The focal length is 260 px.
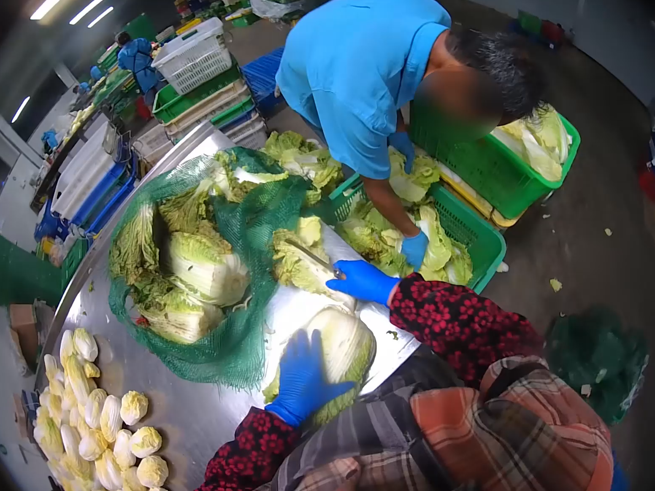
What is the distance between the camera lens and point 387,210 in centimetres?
74.8

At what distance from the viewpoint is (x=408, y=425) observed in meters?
0.199

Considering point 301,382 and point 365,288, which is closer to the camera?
point 301,382

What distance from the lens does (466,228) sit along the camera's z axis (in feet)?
2.938

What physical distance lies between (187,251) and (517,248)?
5.344 ft

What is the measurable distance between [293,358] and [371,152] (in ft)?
1.497

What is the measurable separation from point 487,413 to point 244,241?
55.1cm

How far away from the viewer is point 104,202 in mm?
1181

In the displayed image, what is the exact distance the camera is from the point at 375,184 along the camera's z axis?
67.8cm

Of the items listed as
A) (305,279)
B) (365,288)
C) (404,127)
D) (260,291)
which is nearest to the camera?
(365,288)

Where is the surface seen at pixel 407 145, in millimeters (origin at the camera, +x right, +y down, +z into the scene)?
(270, -343, 812)

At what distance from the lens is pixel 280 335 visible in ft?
1.875

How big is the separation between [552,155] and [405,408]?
0.804 m

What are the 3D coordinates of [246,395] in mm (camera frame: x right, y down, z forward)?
(-195, 352, 516)

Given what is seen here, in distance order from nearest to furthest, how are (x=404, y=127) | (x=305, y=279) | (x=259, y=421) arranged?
(x=259, y=421), (x=305, y=279), (x=404, y=127)

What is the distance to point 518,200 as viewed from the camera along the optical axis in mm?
682

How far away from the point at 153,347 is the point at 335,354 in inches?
15.19

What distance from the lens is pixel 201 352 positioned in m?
0.462

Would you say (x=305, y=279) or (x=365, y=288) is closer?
(x=365, y=288)

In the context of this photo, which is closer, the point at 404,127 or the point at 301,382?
the point at 301,382

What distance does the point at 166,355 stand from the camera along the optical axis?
16.84 inches

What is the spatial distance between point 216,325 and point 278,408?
291mm

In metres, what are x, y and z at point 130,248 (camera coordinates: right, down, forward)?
(-0.438, 0.005, 0.454)
